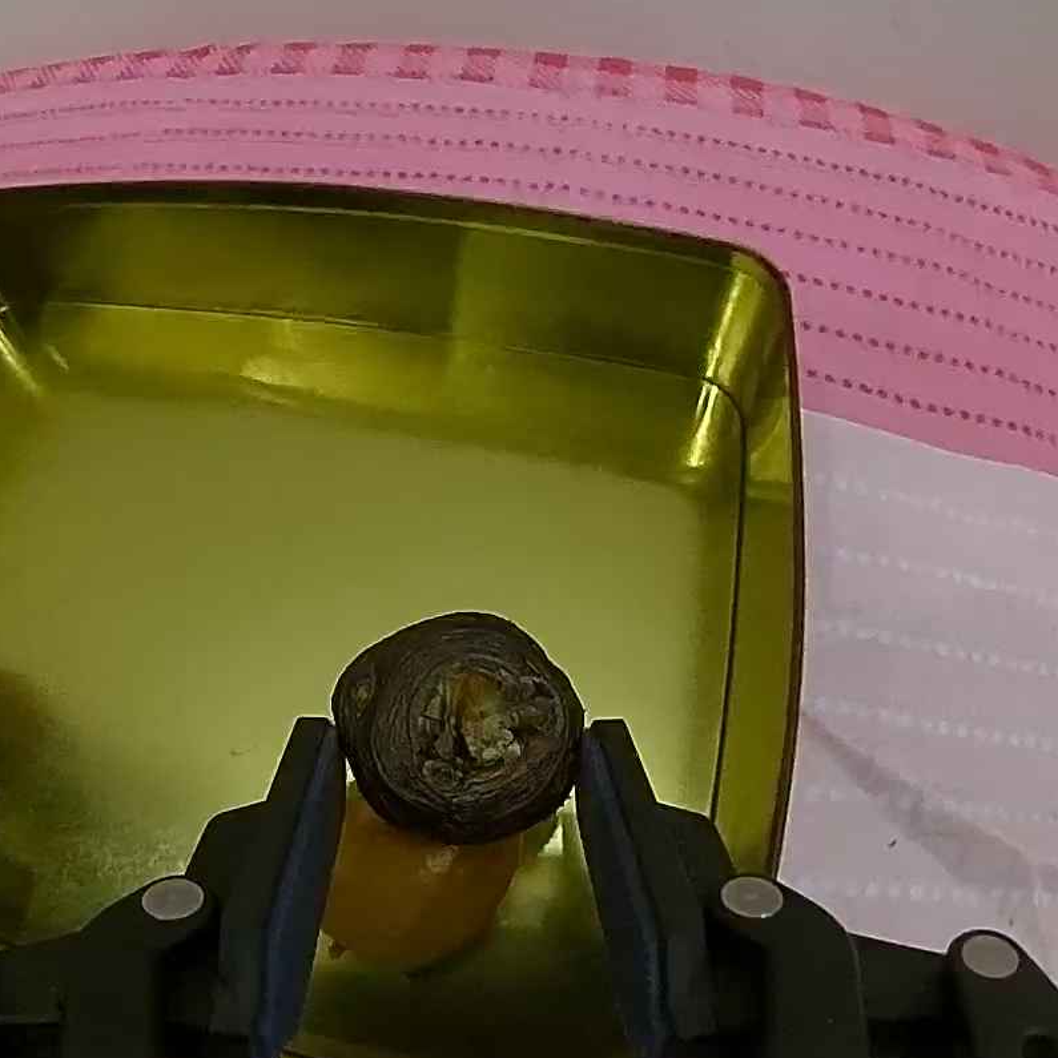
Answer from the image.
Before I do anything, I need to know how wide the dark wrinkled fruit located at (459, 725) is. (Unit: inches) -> 1.3
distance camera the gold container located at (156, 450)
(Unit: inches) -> 8.1
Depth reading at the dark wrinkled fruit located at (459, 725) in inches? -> 4.3
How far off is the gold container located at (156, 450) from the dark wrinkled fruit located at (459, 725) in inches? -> 5.2
